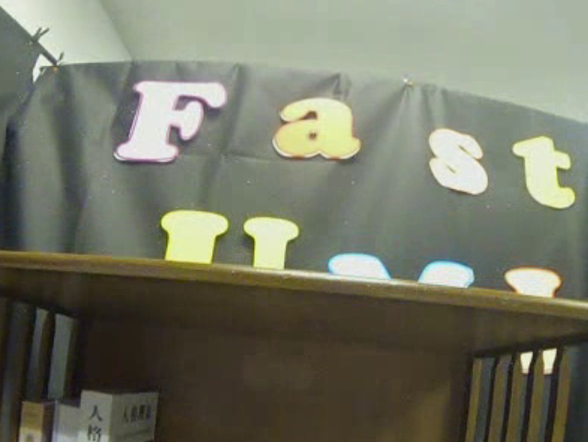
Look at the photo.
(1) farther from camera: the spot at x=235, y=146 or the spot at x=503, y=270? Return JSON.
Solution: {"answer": "spot at x=235, y=146"}
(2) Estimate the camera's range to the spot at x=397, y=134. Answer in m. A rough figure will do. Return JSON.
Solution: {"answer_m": 1.37}
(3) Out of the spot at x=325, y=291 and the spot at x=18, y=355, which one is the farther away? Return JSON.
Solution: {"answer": "spot at x=18, y=355"}
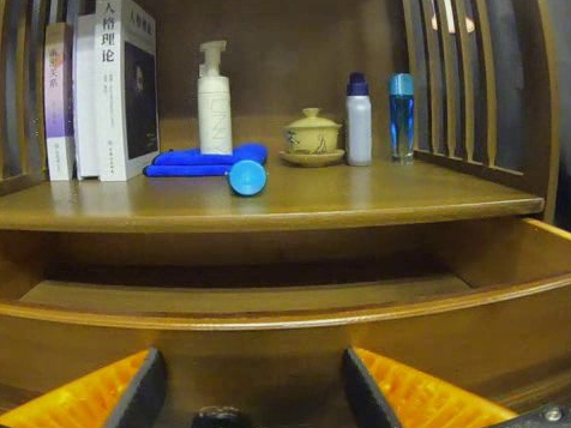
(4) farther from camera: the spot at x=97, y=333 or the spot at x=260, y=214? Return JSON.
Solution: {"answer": "spot at x=260, y=214"}
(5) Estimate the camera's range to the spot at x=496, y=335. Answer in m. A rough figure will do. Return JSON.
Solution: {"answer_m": 0.15}
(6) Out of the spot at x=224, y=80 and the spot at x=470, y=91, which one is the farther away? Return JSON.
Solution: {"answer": "spot at x=224, y=80"}
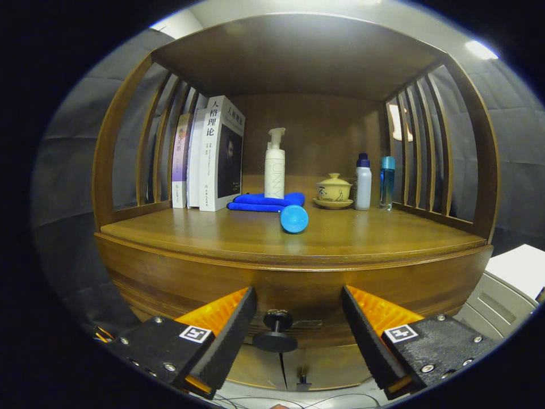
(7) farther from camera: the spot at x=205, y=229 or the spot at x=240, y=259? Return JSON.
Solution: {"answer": "spot at x=205, y=229"}
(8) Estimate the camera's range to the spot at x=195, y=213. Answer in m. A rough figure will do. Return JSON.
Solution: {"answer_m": 0.32}
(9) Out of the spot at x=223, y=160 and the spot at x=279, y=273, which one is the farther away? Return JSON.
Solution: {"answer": "spot at x=223, y=160"}
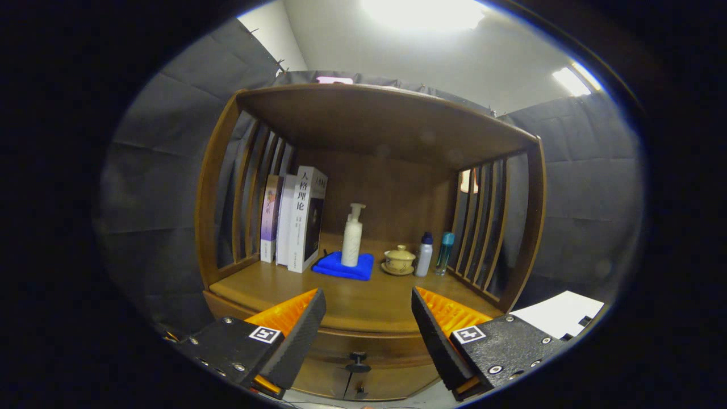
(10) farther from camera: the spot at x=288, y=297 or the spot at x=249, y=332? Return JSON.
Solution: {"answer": "spot at x=288, y=297"}
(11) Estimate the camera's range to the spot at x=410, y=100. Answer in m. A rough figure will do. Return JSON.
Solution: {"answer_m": 0.21}
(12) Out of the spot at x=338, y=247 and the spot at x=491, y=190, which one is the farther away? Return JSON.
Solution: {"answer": "spot at x=338, y=247"}
